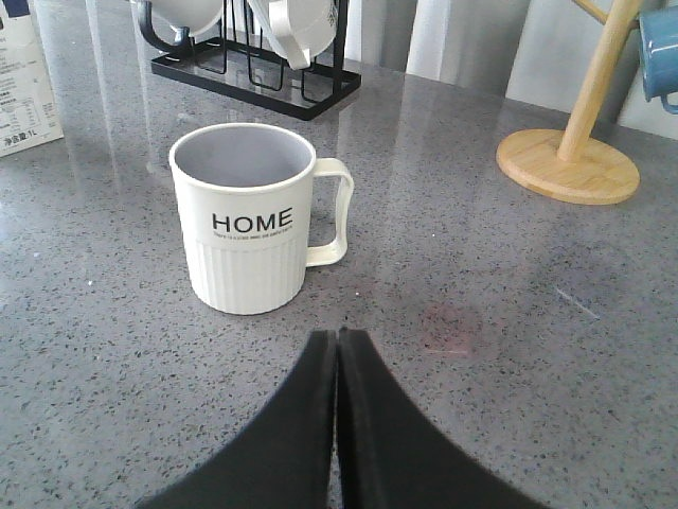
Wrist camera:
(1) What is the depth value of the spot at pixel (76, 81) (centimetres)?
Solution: Roughly 58.1 centimetres.
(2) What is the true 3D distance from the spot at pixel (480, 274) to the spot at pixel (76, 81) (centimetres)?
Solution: Roughly 48.3 centimetres.
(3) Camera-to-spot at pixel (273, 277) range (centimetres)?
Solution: Roughly 31.7 centimetres.
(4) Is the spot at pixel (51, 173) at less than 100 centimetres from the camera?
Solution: Yes.
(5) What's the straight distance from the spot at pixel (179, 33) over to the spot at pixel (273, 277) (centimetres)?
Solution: Roughly 41.4 centimetres.
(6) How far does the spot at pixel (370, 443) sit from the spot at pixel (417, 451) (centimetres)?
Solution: Roughly 0.6 centimetres.
